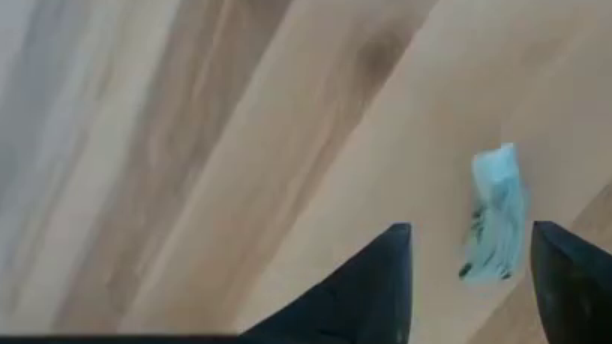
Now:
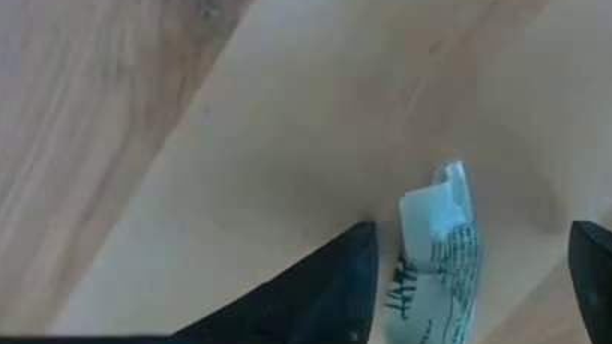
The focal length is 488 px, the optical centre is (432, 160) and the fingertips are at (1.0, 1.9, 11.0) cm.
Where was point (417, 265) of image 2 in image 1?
[487, 203]
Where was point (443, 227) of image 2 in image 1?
[500, 179]
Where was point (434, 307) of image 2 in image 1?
[496, 229]
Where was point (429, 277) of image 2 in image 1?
[493, 210]
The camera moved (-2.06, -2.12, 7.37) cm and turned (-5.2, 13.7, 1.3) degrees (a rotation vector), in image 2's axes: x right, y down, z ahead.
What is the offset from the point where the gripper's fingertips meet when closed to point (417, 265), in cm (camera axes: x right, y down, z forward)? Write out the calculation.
Match in image 1: (487, 203)
Lens distortion: small
With the camera's turn undone = (487, 203) rotated by (5.2, -13.7, -1.3) degrees = (370, 159)
Disparity in y = 159 - 265 = -106 px
Pixels from centre = 159 - 160 = -1 px
Depth = (focal length · move down - pixels from centre · move ahead) / disparity = (488 · (-2.12) - (-1) · 7.37) / (-106) = (-1034.56 - (-7.37)) / (-106) = -1027.19 / (-106) = 9.7 cm
Right of the camera = (x - centre x) · depth / focal length = (417 - 432) · 9.7 / 488 = -0.3 cm
Down from the camera = (y - centre y) · depth / focal length = (265 - 160) · 9.7 / 488 = 2.1 cm
Offset = (right, down, depth) - fingertips = (-0.3, 2.1, 9.7) - (1.0, 1.9, 11.0) = (-1.3, 0.2, -1.3) cm
Would closing now pinch that exact spot? yes
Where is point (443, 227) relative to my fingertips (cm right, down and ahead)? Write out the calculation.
Match in image 1: (500, 179)
Lens distortion: small
With the camera's turn undone = (500, 179) rotated by (5.2, -13.7, -1.3) degrees = (383, 134)
Disparity in y = 134 - 227 = -93 px
Pixels from centre = 134 - 160 = -26 px
Depth = (focal length · move down - pixels from centre · move ahead) / disparity = (488 · (-2.12) - (-26) · 7.37) / (-93) = (-1034.56 - (-191.62)) / (-93) = -842.94 / (-93) = 9.1 cm
Right of the camera = (x - centre x) · depth / focal length = (443 - 432) · 9.1 / 488 = 0.2 cm
Down from the camera = (y - centre y) · depth / focal length = (227 - 160) · 9.1 / 488 = 1.2 cm
Offset = (right, down, depth) - fingertips = (0.2, 1.2, 9.1) - (1.0, 1.9, 11.0) = (-0.8, -0.7, -1.9) cm
Would closing now pinch that exact spot? maybe
